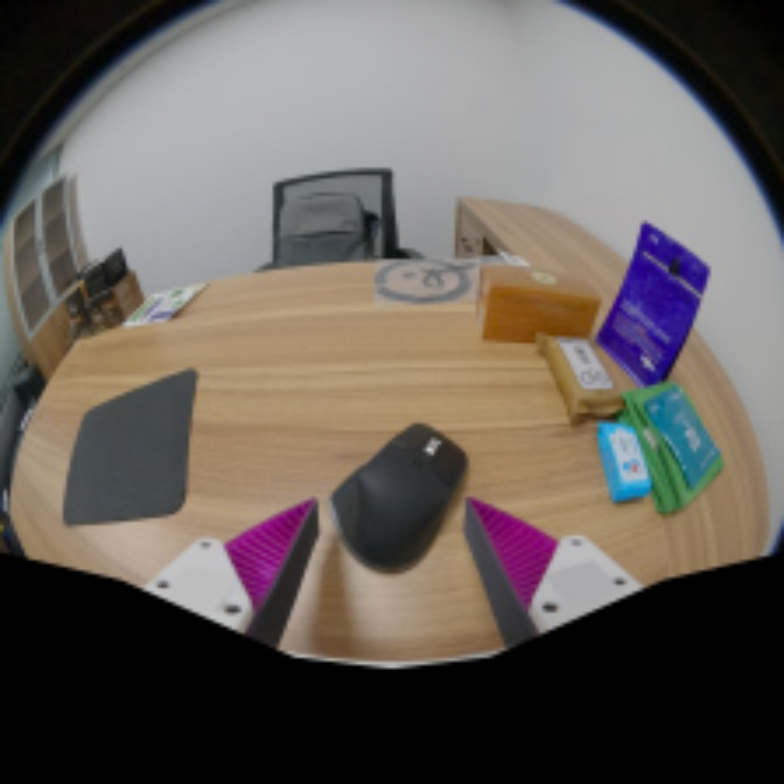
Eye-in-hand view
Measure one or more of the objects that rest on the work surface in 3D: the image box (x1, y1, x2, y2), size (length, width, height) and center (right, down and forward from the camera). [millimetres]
black computer mouse: [332, 424, 469, 570], [107, 77, 49], [5, 70, 208] mm
blue tissue packet: [598, 424, 651, 500], [75, 52, 23], [216, 67, 220] mm

